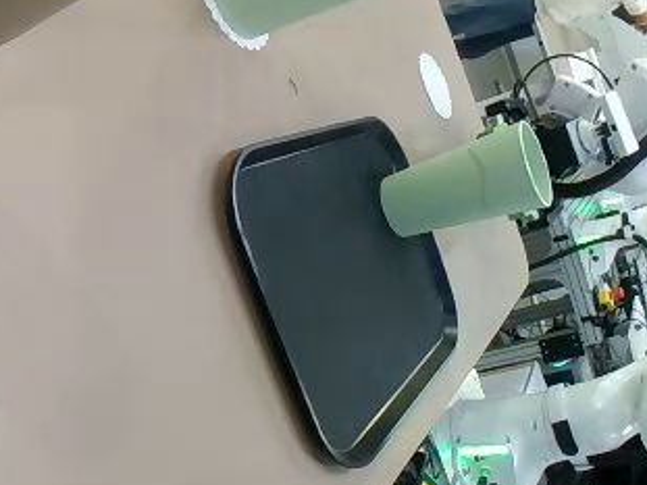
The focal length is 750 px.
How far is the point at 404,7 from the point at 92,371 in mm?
758

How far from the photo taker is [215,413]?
1.529 ft

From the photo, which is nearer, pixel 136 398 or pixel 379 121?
pixel 136 398

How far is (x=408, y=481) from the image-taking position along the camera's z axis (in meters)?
0.914

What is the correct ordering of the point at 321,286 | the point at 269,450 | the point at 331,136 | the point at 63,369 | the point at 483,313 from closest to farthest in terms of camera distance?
the point at 63,369
the point at 269,450
the point at 321,286
the point at 331,136
the point at 483,313

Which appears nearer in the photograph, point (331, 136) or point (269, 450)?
point (269, 450)

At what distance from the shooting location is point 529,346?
2.599 meters

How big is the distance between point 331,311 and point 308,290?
0.033m

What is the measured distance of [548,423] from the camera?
1.026 metres

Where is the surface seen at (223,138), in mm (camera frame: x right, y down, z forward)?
(-75, -77, 555)

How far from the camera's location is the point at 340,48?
0.776 meters

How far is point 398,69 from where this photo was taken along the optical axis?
0.908 metres

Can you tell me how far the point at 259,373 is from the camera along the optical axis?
1.689ft

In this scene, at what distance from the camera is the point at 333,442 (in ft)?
1.852

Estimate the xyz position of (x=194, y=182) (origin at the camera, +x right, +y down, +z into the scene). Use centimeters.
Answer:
(-8.9, -4.2, 51.3)

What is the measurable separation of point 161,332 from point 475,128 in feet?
2.575

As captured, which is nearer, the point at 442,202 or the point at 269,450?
the point at 269,450

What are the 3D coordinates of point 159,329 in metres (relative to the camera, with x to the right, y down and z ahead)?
(-0.099, 0.051, 0.444)

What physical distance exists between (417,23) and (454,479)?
2.138 ft

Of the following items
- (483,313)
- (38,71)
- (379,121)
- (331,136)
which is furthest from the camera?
(483,313)

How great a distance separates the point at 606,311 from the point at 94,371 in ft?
7.501

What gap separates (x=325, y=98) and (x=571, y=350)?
2.037m

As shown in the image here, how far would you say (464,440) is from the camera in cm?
106.9
